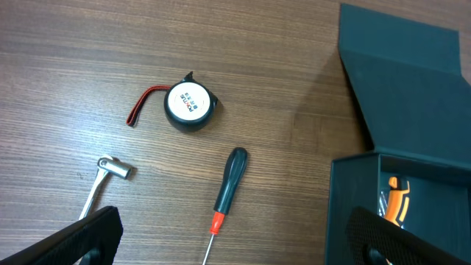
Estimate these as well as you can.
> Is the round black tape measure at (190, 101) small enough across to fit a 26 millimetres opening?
no
